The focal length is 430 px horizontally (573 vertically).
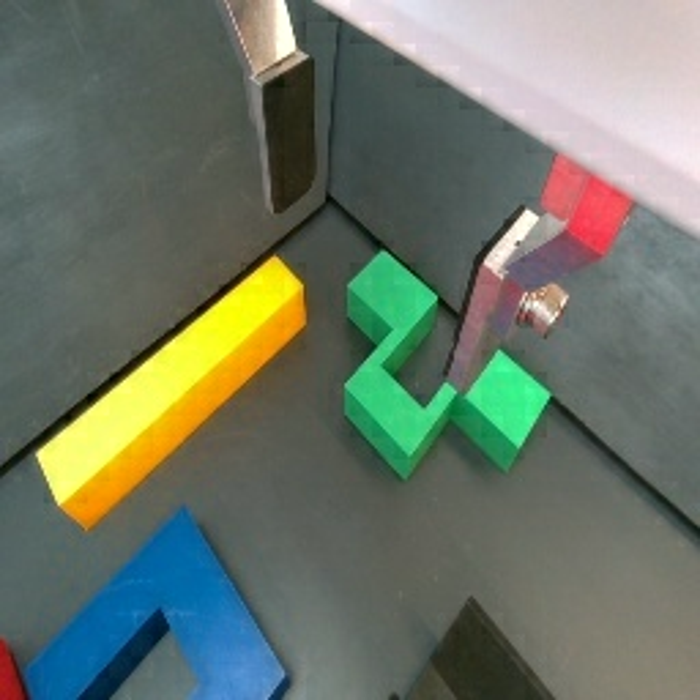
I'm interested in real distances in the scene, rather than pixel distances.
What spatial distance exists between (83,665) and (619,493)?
0.347m

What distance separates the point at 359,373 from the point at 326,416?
0.129ft

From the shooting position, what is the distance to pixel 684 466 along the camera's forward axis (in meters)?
0.287

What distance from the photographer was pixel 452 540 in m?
0.286

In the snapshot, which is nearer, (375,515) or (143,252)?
(375,515)

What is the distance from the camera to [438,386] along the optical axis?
0.341 m

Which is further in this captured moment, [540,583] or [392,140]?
[392,140]

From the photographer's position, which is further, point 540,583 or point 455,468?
point 455,468

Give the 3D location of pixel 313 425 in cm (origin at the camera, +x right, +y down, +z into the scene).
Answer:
(-2.2, 4.1, 32.6)

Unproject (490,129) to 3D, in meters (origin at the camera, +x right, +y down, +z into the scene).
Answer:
(0.124, -0.139, 0.353)

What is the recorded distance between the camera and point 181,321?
0.374 meters

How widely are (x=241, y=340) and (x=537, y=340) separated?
230 mm

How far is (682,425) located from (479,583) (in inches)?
6.34

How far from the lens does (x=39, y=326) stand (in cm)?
31.1

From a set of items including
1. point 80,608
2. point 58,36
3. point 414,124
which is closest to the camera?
point 80,608

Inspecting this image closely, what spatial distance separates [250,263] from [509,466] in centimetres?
25.7

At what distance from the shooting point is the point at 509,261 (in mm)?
105

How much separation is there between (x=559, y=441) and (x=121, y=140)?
0.379 metres

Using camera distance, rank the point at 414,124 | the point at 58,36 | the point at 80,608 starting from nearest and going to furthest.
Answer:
the point at 80,608
the point at 58,36
the point at 414,124

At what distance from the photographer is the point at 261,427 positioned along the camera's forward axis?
1.065 ft

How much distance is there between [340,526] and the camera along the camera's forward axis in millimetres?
291

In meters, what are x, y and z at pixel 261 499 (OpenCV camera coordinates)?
(-0.056, 0.077, 0.299)

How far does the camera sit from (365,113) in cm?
41.6
